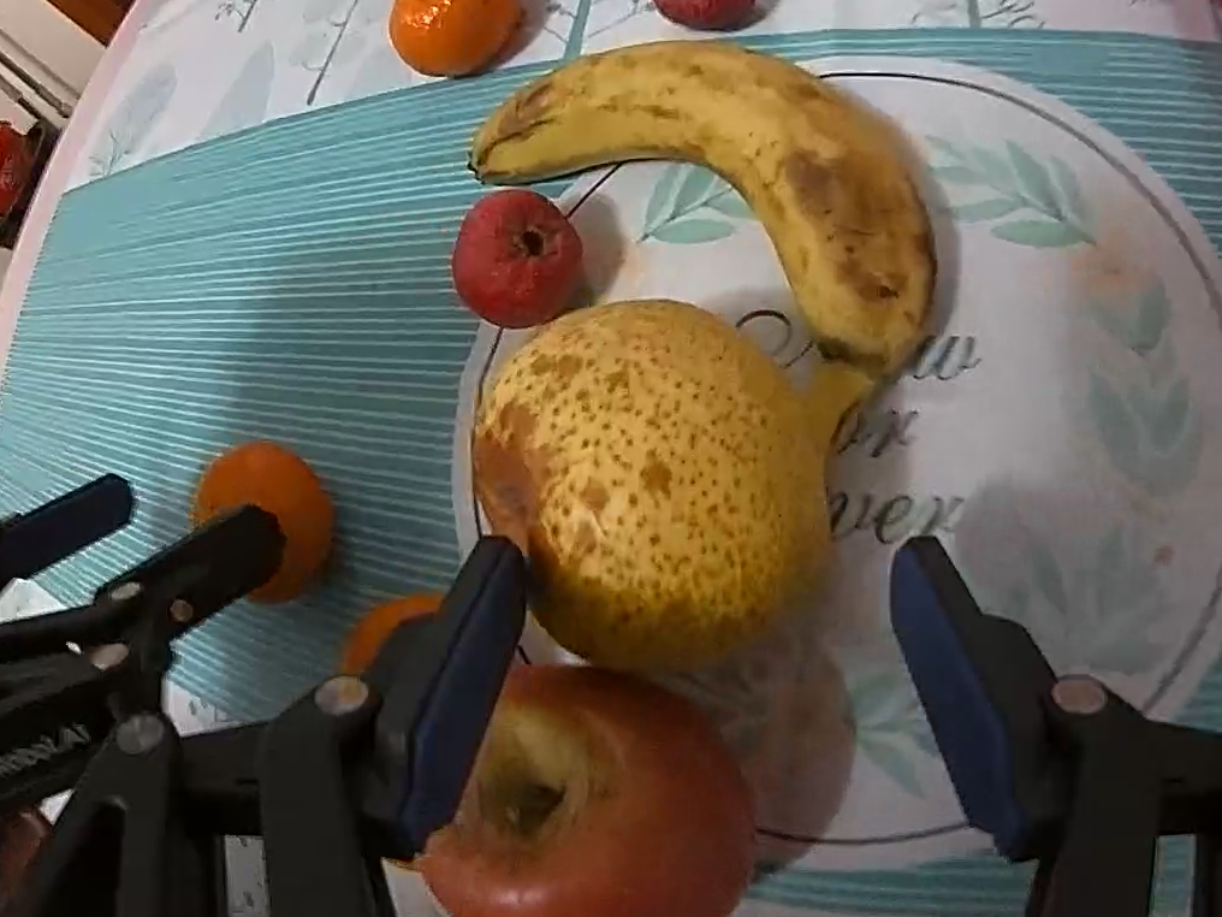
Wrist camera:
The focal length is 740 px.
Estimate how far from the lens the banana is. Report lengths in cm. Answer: 15.3 cm
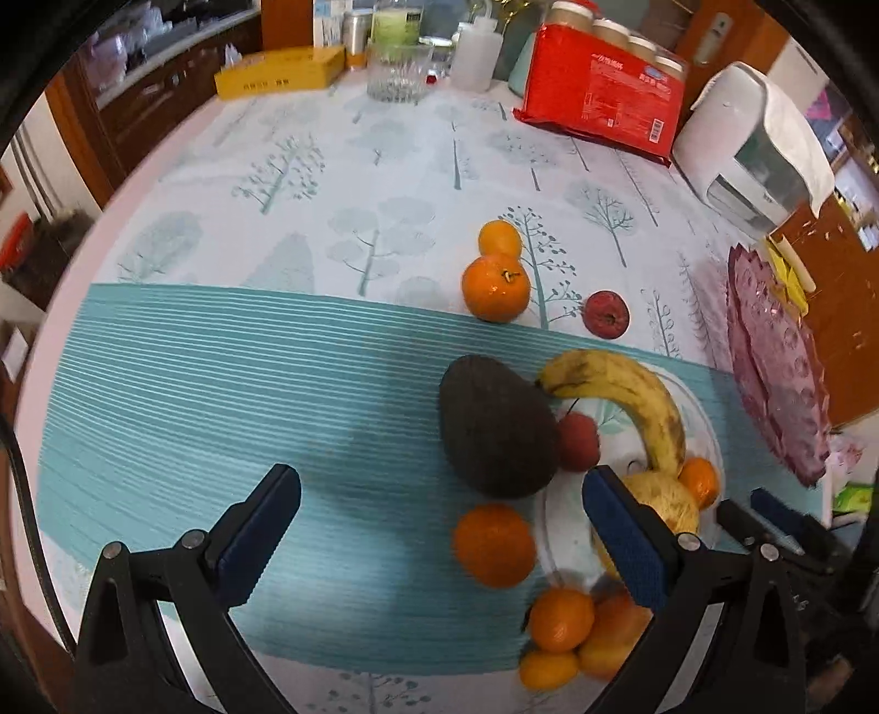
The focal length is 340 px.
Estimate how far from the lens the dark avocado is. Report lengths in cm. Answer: 14.4 cm
